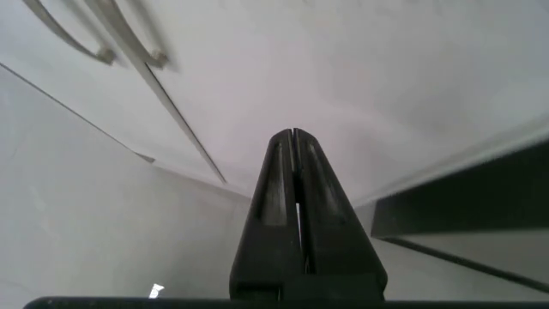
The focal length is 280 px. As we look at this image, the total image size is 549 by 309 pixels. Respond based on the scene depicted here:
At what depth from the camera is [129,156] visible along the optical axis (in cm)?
96.2

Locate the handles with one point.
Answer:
[105,55]

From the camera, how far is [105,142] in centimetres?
96.0

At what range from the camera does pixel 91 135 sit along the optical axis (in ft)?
3.128
